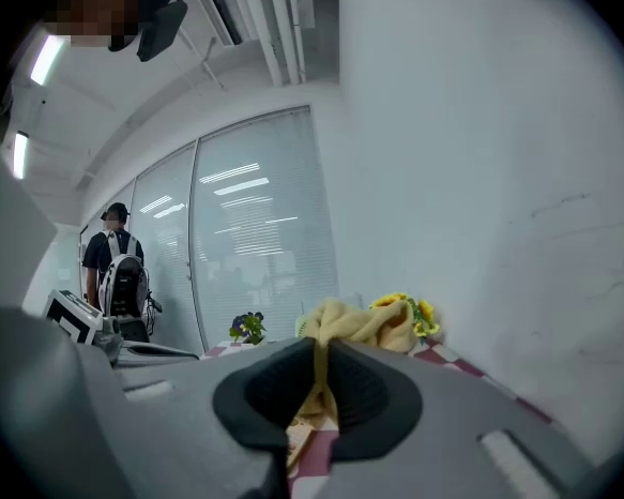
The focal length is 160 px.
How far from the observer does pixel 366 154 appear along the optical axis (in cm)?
75.6

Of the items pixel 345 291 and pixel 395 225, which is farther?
pixel 345 291

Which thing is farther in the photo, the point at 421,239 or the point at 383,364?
the point at 421,239

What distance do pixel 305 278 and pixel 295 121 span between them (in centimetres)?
124.4

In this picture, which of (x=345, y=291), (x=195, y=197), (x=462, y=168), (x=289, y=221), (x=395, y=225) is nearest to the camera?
(x=462, y=168)

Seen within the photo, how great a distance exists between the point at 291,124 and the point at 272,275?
46.80 inches

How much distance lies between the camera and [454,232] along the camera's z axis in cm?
29.2

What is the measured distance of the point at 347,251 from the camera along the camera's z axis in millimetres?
936

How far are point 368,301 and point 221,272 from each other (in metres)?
1.01

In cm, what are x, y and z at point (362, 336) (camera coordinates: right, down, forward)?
(3.6, 6.4, 10.5)

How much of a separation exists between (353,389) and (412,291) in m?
0.54

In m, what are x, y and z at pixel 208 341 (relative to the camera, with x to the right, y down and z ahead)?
(-0.816, 0.695, 1.032)

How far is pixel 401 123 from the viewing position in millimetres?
412

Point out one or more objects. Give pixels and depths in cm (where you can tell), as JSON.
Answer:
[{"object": "yellow cloth", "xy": [360, 321], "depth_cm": 11.1}, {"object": "backpack", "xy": [115, 270]}]

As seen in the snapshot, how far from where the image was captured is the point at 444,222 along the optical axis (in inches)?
12.61

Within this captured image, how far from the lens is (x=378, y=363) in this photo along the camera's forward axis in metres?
0.06

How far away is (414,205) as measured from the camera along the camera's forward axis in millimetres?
440

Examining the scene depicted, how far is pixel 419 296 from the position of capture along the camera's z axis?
0.45m
